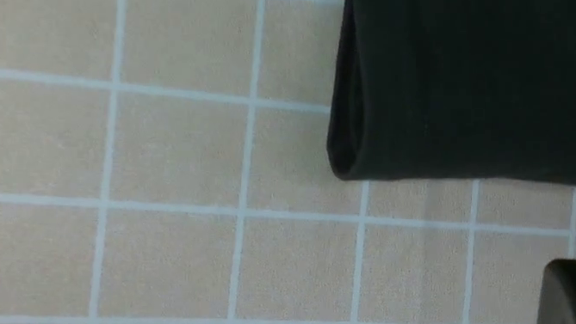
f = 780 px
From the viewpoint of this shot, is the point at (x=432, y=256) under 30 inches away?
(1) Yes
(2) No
(1)
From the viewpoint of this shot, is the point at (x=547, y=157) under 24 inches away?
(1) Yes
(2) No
(1)
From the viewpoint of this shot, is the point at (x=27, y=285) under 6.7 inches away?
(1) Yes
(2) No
(2)
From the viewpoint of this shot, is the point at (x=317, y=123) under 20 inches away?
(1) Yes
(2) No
(1)
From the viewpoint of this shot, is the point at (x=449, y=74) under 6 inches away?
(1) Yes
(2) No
(2)
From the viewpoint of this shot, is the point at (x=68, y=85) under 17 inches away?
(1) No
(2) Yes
(2)
